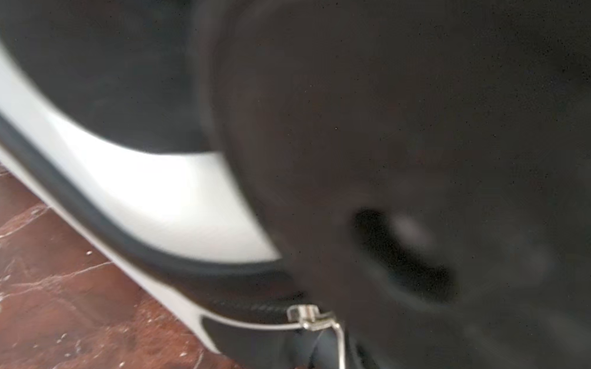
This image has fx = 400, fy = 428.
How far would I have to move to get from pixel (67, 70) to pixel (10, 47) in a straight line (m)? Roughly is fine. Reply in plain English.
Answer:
~0.01 m
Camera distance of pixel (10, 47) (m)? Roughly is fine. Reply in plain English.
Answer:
That's 0.07 m.
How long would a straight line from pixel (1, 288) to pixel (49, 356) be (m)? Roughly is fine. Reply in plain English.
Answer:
My estimate is 0.05 m.
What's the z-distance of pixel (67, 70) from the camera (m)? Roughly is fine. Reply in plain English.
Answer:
I'd say 0.07 m.
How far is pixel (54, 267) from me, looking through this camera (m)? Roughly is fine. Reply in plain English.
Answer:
Around 0.24 m.
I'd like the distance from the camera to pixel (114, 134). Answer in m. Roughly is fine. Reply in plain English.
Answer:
0.08 m, roughly.
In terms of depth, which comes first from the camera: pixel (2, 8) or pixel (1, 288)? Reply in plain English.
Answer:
Going with pixel (2, 8).
